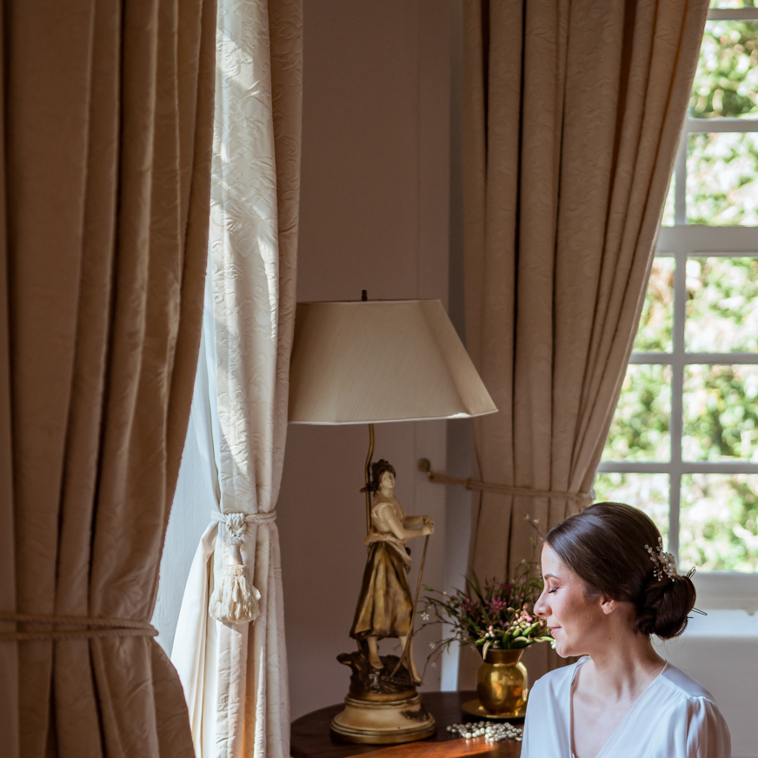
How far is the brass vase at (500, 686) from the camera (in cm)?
306.8
